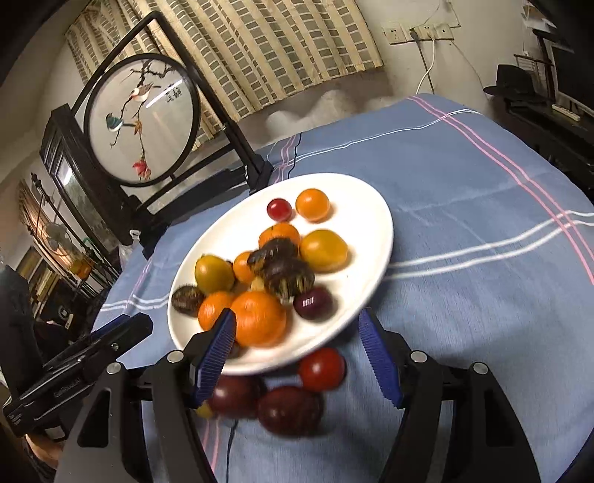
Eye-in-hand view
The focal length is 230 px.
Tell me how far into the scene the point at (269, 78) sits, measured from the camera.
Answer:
72.1 cm
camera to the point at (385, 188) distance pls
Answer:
25.7 cm
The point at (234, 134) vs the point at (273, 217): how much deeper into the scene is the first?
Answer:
7.7 cm
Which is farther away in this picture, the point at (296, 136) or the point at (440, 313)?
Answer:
the point at (296, 136)
